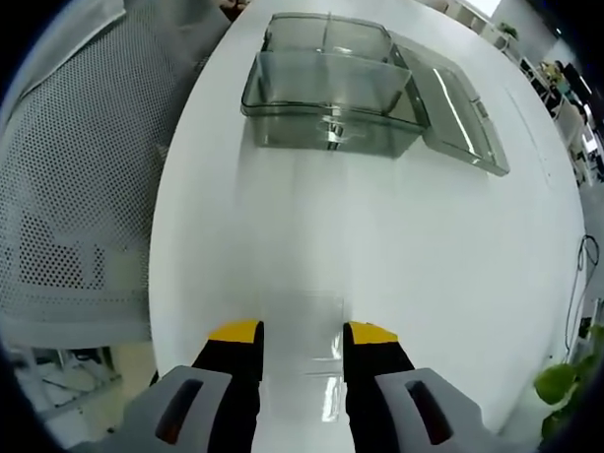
Operator: distance from camera to the spot at pixel 412,208?
Options: 141 mm | 246 mm | 430 mm | 81 mm
Robot: 141 mm
Operator: the depth at the spot at pixel 452,376?
Options: 15 mm | 30 mm | 112 mm | 58 mm
Robot: 112 mm
Operator: For this image, determine the depth of the spot at pixel 268,165.
Options: 98 mm | 210 mm | 143 mm
Robot: 143 mm
Operator: What's the camera depth reading for the spot at pixel 300,362?
Options: 227 mm | 117 mm
Robot: 117 mm
